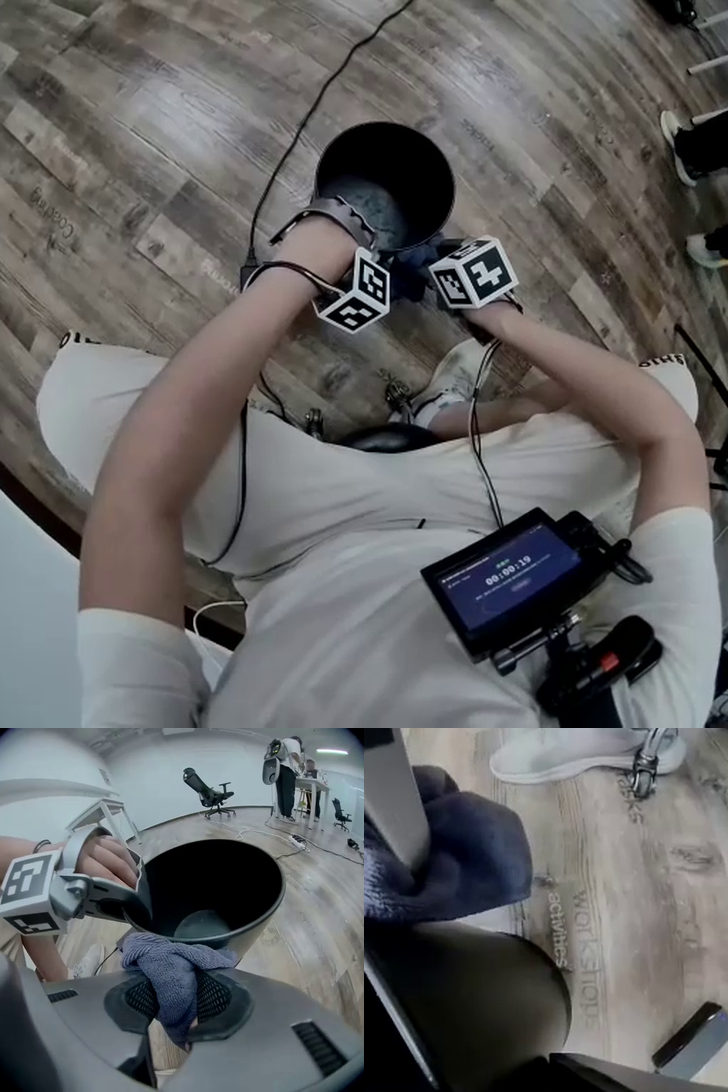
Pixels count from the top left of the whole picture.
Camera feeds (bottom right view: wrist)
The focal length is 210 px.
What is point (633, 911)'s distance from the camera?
0.28 metres

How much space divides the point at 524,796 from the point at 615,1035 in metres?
0.39

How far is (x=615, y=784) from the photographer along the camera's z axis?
320mm

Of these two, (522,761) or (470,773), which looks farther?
(470,773)

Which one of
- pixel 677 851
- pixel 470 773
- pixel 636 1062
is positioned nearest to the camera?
pixel 636 1062

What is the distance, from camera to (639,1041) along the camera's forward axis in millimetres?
237

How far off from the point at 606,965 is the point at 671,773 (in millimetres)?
341

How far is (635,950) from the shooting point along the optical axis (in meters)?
0.27

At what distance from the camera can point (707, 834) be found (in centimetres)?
28.2

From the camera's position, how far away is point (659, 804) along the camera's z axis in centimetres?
30.3

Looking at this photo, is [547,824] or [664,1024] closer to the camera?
[664,1024]

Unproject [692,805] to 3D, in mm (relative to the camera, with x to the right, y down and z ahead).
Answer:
(232, -176, 295)

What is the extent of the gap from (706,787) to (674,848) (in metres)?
0.15

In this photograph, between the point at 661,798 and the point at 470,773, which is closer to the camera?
the point at 661,798

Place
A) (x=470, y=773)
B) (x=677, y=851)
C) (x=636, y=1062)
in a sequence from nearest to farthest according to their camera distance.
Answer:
(x=636, y=1062), (x=677, y=851), (x=470, y=773)

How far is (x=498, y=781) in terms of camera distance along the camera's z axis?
0.36 metres

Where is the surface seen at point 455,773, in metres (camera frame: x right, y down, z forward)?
(-0.176, -0.282, 0.380)

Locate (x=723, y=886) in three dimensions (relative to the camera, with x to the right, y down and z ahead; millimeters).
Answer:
(258, -45, 264)

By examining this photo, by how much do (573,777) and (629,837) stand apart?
0.14 m

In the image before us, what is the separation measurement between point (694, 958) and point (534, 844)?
0.28 metres

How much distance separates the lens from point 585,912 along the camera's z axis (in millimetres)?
286

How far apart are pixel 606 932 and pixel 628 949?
0.04 metres

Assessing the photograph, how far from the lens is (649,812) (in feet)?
0.99
